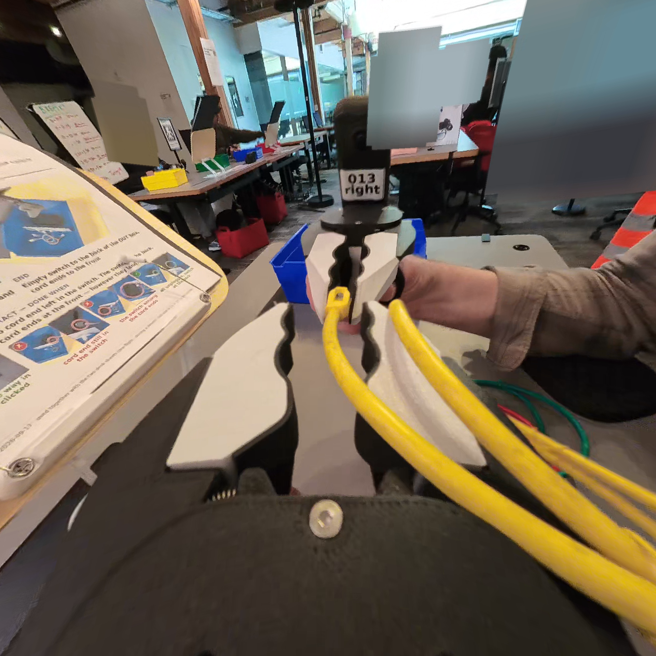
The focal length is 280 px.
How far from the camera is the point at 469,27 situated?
4.91m

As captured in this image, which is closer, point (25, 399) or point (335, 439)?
point (25, 399)

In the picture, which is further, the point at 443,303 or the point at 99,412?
the point at 443,303

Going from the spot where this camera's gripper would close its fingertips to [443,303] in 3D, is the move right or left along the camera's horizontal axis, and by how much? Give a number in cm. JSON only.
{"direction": "right", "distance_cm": 12.9}

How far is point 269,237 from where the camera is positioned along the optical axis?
3.10 meters

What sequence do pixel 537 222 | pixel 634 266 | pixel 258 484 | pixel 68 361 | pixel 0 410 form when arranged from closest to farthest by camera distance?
pixel 258 484 < pixel 0 410 < pixel 68 361 < pixel 634 266 < pixel 537 222

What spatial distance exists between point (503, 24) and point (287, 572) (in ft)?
25.90

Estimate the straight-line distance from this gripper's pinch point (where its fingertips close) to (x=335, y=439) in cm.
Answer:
25.3

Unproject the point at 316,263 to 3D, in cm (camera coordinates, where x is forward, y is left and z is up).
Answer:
(18.9, 0.8, 4.4)

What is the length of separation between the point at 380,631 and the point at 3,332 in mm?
308

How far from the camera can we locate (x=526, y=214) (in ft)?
8.68

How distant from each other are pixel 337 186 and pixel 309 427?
16.065 ft

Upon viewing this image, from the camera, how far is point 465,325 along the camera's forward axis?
1.062 feet

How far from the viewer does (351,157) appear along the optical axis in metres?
0.23

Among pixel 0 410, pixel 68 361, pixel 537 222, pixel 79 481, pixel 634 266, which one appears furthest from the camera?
pixel 537 222

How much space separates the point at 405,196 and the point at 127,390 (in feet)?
6.15

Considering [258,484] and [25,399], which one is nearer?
[258,484]

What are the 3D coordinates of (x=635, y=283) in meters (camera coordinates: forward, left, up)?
(0.301, -0.336, 0.049)

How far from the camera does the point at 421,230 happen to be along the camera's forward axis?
61.1cm

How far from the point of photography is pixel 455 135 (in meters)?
1.67

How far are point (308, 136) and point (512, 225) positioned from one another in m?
3.35

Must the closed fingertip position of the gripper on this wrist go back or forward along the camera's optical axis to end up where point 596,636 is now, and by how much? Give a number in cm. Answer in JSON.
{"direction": "back", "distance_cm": 10.3}

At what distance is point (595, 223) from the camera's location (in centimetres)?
231.7

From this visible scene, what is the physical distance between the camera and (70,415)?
19.2 cm

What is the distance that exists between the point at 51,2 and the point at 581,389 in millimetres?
8790

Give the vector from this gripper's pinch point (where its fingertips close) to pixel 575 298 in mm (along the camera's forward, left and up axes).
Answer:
(162, -273, 22)

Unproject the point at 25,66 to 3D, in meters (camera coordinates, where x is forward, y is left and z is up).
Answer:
(4.841, 5.316, 4.606)
